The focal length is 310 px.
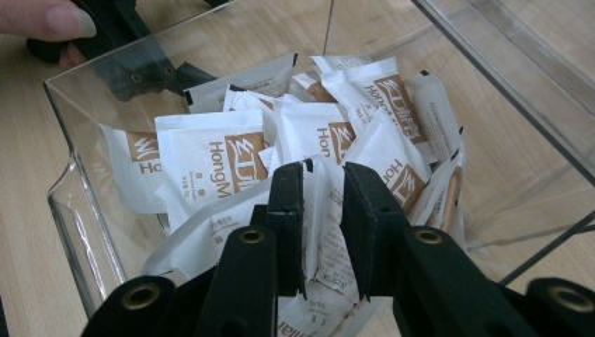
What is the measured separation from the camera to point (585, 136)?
22.6 centimetres

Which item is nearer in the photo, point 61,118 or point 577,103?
point 61,118

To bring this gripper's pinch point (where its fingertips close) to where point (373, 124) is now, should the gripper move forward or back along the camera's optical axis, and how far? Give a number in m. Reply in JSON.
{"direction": "forward", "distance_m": 0.035}

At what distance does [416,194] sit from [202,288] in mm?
121

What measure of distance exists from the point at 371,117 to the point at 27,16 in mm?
170

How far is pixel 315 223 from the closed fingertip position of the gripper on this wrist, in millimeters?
22

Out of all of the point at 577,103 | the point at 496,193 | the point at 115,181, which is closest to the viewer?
the point at 115,181

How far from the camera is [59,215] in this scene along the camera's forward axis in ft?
0.335

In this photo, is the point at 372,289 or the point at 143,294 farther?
the point at 372,289

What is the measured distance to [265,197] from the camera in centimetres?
11.8

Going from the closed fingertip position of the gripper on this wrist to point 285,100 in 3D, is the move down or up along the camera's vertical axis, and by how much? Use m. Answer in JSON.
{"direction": "up", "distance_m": 0.041}

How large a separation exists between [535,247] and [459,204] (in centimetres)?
10.4

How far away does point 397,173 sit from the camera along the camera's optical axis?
0.494 feet

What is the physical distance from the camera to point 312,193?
94 mm

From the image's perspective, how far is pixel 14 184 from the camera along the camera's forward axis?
0.201m

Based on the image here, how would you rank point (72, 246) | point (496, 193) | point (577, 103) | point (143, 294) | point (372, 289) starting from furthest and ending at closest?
point (577, 103), point (496, 193), point (72, 246), point (372, 289), point (143, 294)

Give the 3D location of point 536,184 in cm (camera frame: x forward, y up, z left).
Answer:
(21.1, -1.2, -16.7)

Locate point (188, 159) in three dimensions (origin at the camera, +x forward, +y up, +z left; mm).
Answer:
(137, 4, 49)

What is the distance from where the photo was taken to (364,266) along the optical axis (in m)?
0.080

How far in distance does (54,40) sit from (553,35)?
36.3 centimetres

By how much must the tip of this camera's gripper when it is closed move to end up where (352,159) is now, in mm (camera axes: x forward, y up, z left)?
(31, 11, -17)

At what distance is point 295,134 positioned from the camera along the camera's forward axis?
14.4 centimetres

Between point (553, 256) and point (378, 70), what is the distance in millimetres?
163

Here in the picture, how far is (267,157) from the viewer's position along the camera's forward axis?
0.144m

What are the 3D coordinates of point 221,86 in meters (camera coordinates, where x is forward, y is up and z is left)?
(0.166, 0.045, 0.041)

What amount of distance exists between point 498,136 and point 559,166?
4.5cm

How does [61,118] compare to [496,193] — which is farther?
[496,193]
